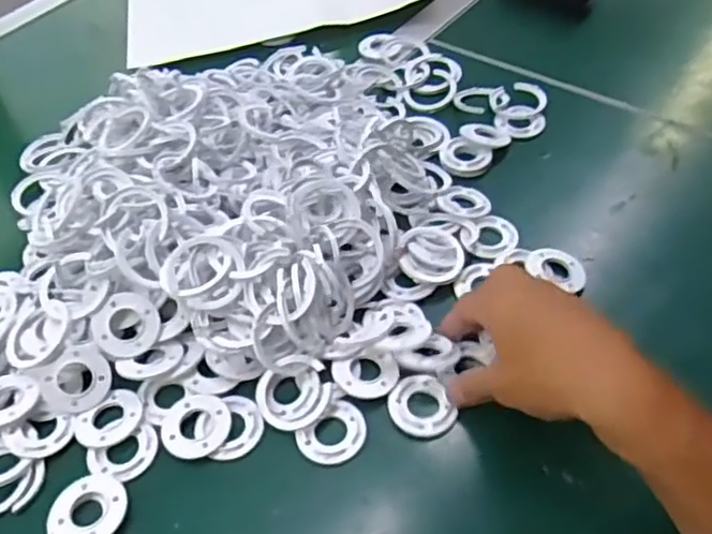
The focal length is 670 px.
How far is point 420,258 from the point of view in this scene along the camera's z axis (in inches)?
19.99

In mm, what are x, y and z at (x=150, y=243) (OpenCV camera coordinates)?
(-141, -16, 464)

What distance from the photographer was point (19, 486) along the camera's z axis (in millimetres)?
425

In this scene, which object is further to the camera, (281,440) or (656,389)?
(281,440)

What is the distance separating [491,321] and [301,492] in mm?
157

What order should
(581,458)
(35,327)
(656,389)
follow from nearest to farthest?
(656,389) → (581,458) → (35,327)

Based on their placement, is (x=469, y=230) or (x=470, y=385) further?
(x=469, y=230)

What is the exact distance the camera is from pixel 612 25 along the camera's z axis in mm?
866

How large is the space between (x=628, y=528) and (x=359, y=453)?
161 mm

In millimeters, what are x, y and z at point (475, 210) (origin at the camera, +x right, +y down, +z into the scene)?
(97, -45, 545)

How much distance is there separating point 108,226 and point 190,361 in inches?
4.40

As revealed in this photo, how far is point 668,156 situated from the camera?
56.9cm

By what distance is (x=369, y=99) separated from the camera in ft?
2.140

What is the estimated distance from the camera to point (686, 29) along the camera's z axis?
0.900 metres

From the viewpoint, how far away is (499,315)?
14.98 inches

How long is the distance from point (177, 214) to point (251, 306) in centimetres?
9.7

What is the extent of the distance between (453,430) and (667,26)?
700 millimetres

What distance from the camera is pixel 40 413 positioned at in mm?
452

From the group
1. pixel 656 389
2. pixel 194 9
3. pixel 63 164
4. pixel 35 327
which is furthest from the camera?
pixel 194 9

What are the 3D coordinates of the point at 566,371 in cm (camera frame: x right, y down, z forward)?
(10.7, 5.3, 34.2)

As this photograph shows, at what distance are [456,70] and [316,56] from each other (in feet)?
0.473

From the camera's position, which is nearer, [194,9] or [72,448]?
[72,448]

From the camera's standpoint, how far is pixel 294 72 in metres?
0.678
